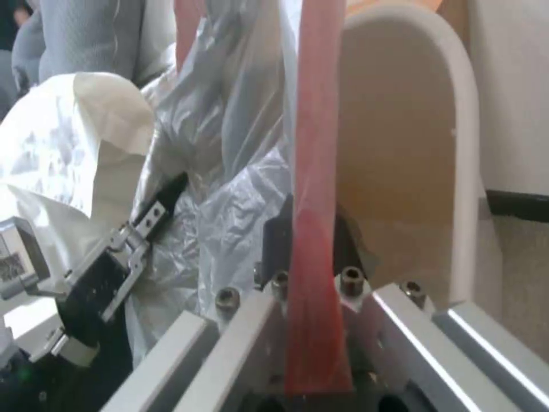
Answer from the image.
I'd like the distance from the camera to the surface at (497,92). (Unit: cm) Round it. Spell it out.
Fifty-six centimetres
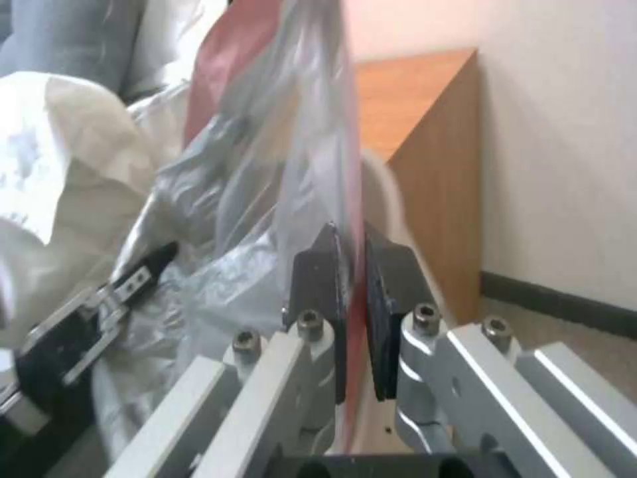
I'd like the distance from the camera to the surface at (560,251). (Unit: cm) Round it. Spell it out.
Sixty-four centimetres
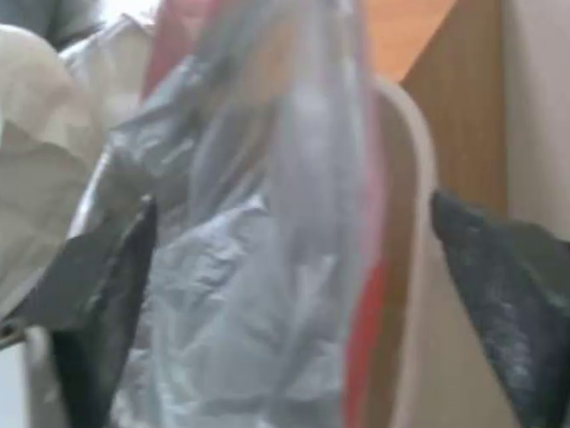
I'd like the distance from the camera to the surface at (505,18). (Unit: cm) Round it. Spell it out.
Sixty-two centimetres
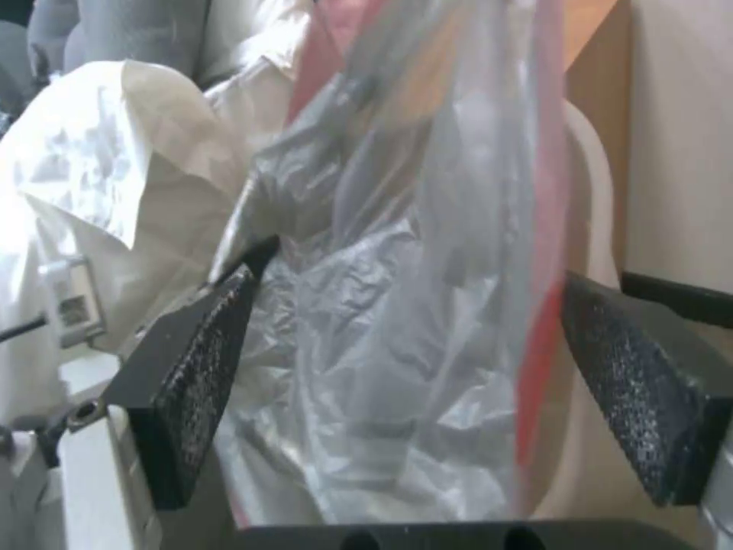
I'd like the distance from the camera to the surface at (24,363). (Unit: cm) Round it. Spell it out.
Thirty-two centimetres
